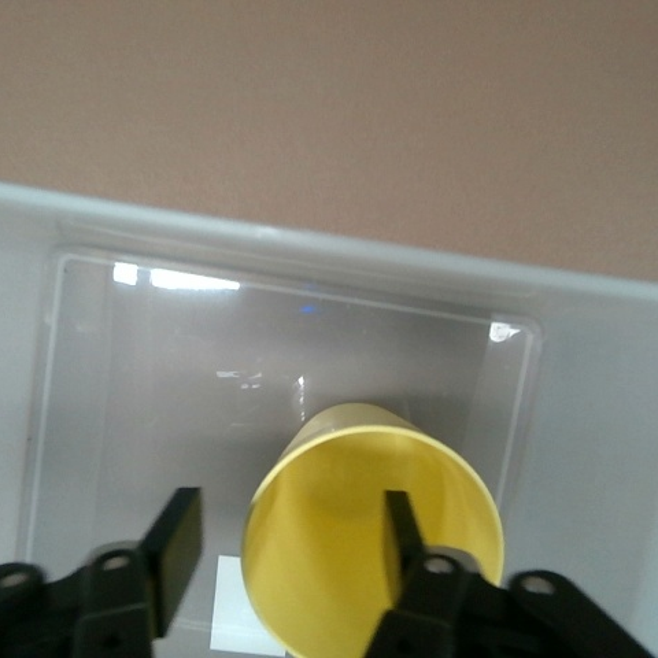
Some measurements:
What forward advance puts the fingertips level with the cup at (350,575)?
34mm or so.
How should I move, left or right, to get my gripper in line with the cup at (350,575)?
Easy: right.
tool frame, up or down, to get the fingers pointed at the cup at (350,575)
Go down.
